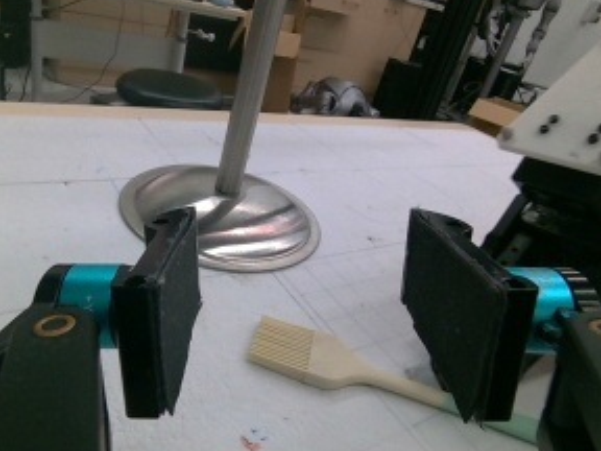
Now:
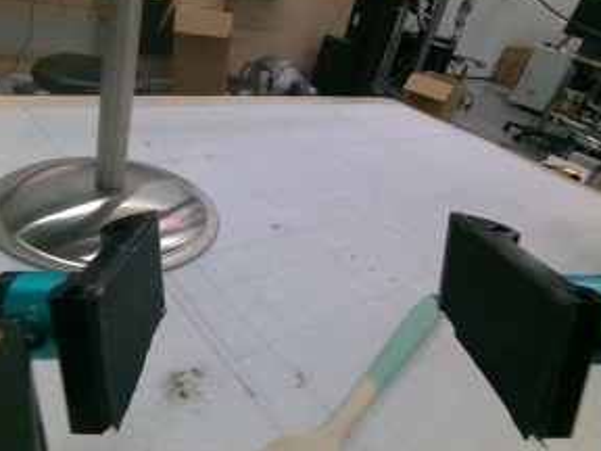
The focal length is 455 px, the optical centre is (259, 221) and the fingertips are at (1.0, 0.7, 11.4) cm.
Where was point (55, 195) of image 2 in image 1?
[179, 195]
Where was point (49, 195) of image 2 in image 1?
[174, 195]
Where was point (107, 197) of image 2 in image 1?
[223, 200]
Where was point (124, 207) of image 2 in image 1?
[236, 210]
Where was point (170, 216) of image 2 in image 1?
[277, 221]
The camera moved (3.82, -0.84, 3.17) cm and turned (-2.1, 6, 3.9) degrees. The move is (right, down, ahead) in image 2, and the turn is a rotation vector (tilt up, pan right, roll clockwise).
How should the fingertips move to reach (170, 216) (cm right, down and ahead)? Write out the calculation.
In image 1: (277, 221)
Lens distortion: small
Corrected for the turn = (277, 221) rotated by (2.1, -6, -3.9) degrees = (229, 205)
Disparity in x = 229 − 170 = 59 px
Pixels from centre = 229 − 259 = -30 px
Depth = (focal length × move right − pixels from centre × move ahead) ÷ disparity = (455 × 3.82 − (-30) × 3.17) ÷ 59 = (1738.1 − (-95.1)) ÷ 59 = 1833.2 ÷ 59 = 31.1 cm
Right of the camera = (x − centre x) × depth ÷ focal length = (170 − 259) × 31.1 ÷ 455 = -6.1 cm
Down from the camera = (y − centre y) × depth ÷ focal length = (216 − 221) × 31.1 ÷ 455 = -0.3 cm
Offset = (right, down, depth) − fingertips = (-6.1, -0.3, 31.1) − (1.0, 0.7, 11.4) = (-7.1, -1.0, 19.7) cm
Between the fingers? no
